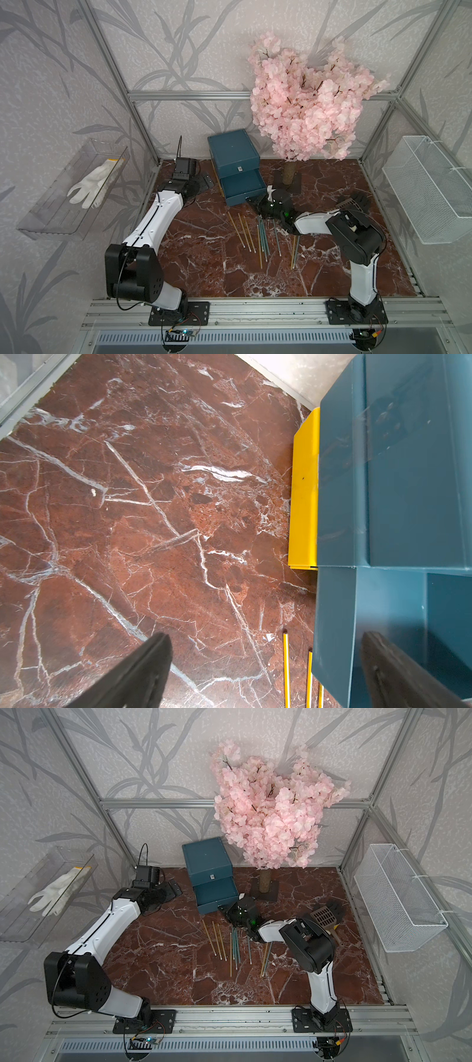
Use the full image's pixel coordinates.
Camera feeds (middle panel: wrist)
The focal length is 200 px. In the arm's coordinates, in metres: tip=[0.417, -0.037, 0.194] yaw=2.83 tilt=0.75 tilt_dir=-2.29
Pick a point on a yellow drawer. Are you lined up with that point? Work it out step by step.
Yellow drawer: pixel (304, 492)
Spot straight below the gripper: (218, 599)
Error right in the image: about 0.103 m
Error up in the image: about 0.132 m
Image right, in the arm's axes = (cos(yaw), sin(yaw)) = (cos(2.83), sin(2.83)) = (-0.952, 0.307)
Image up, in the arm's axes = (-sin(yaw), cos(yaw)) = (-0.307, -0.952)
Move = error right * image right + error up * image up = 0.103 * (-0.952, 0.307) + 0.132 * (-0.307, -0.952) = (-0.139, -0.094) m
New position = tip + move = (0.417, -0.037) + (-0.139, -0.094) = (0.278, -0.131) m
Distance to move = sqrt((-0.139)^2 + (-0.094)^2) = 0.168 m
Lined up (within 0.02 m)? 0.168 >= 0.02, so no
